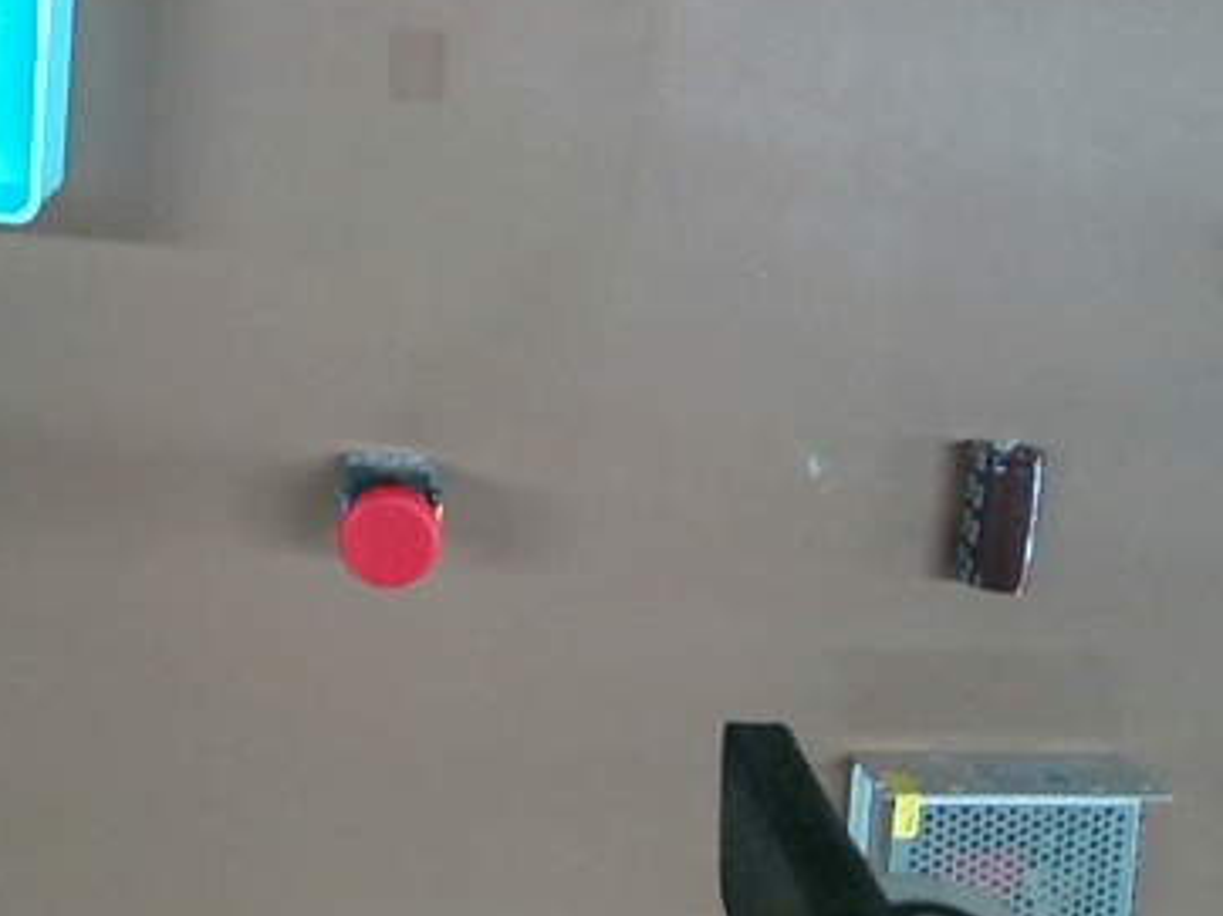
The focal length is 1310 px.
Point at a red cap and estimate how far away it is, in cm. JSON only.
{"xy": [390, 528], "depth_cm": 48.7}
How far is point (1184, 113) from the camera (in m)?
0.57
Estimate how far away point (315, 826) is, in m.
0.57
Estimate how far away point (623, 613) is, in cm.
57.4
